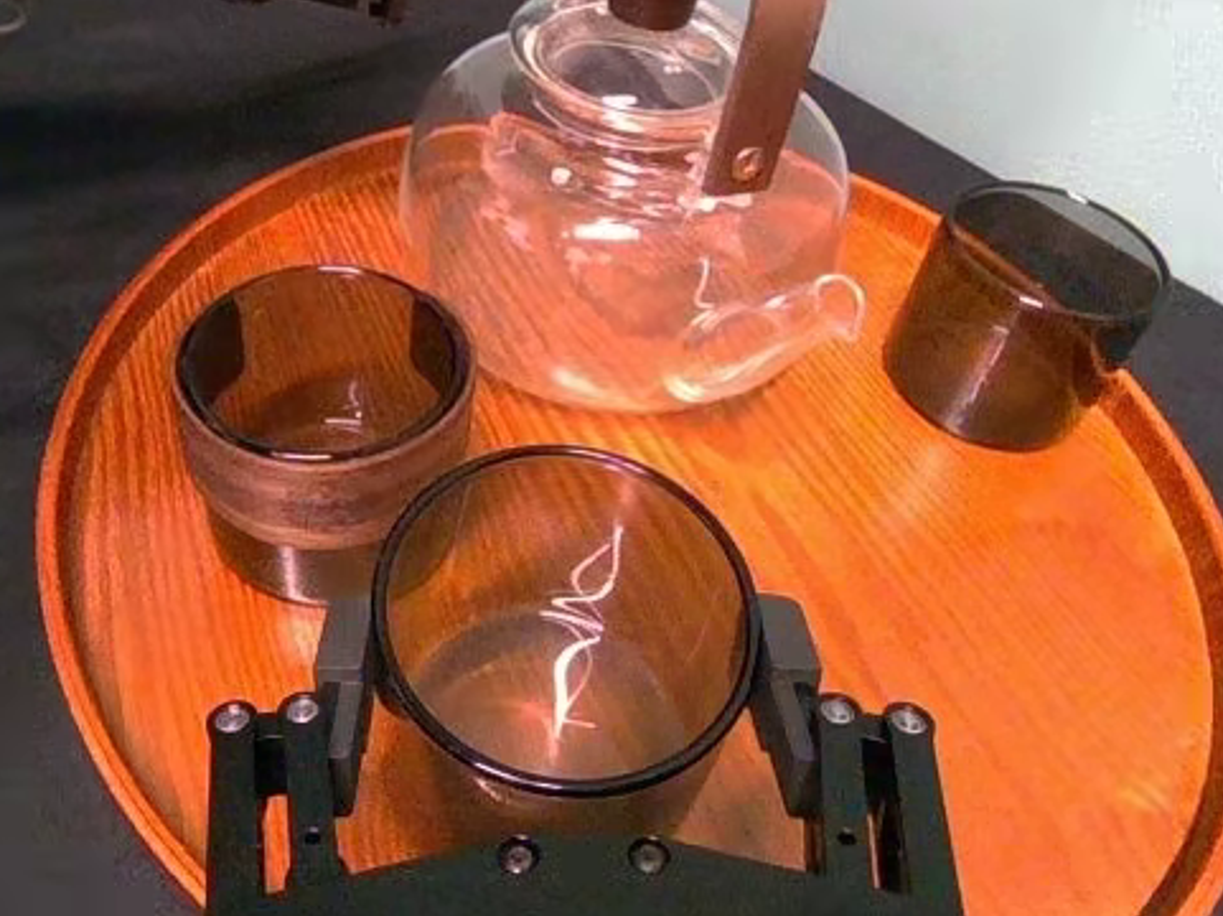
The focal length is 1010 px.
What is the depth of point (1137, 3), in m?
0.386
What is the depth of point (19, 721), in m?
0.229
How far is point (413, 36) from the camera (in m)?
0.498
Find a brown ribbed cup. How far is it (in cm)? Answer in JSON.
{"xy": [326, 377], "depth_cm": 28.5}
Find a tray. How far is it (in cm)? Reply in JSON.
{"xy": [1056, 596], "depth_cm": 27.5}
